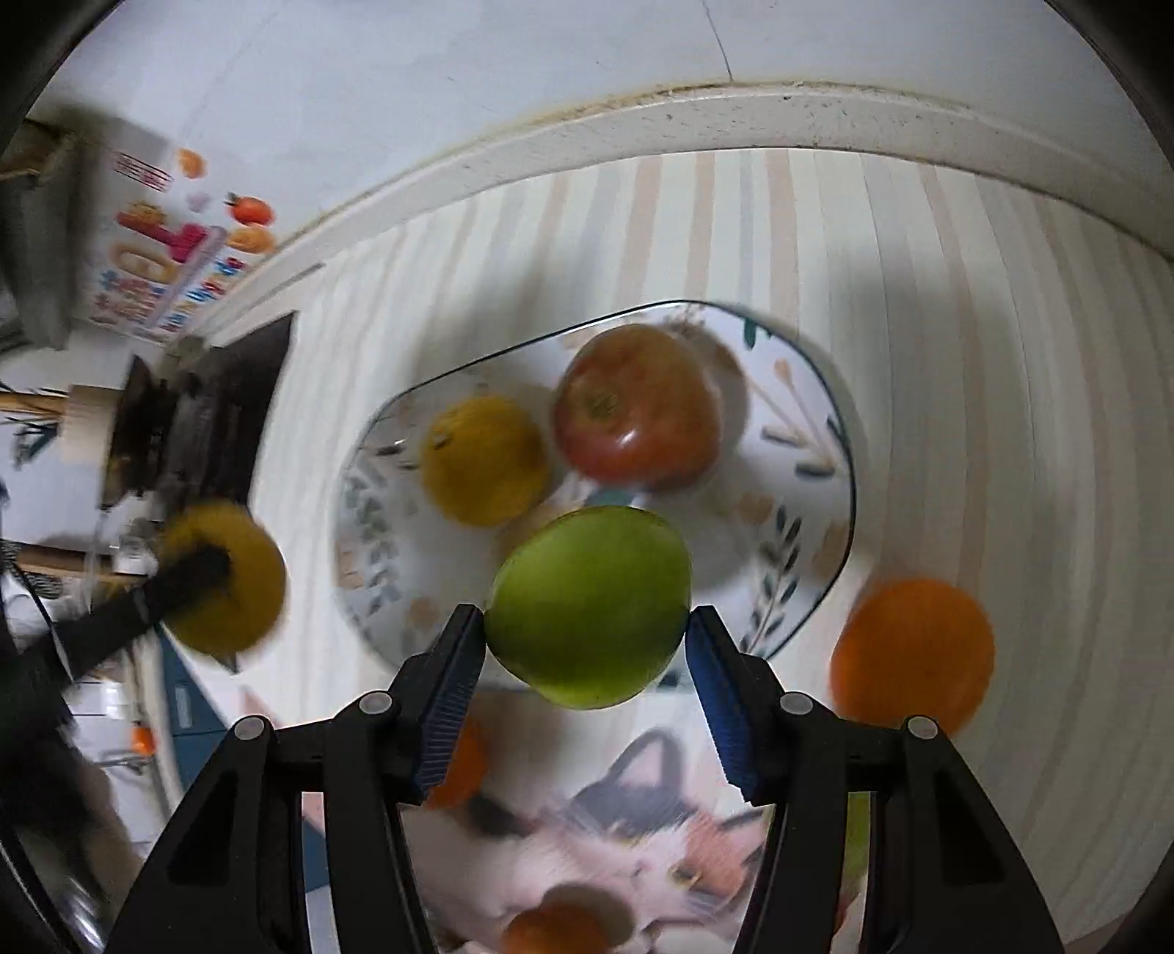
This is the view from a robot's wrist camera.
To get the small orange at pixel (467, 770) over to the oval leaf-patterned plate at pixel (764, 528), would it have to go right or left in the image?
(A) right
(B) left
A
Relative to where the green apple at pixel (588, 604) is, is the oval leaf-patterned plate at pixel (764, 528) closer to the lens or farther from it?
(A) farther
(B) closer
A
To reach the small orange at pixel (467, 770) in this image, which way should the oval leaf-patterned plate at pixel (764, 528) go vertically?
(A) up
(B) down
B
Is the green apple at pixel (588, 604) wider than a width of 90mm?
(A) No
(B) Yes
A
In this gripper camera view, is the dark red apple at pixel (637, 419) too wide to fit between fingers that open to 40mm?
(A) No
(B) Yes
B
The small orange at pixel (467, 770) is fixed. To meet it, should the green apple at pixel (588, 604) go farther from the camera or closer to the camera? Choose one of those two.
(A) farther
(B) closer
A
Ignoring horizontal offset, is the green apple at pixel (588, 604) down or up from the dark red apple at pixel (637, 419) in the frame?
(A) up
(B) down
B
